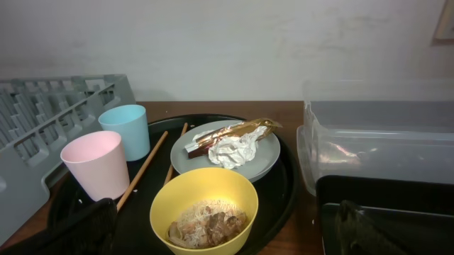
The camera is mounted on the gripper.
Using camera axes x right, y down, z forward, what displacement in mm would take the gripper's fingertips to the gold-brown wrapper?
(-47, 2, 300)

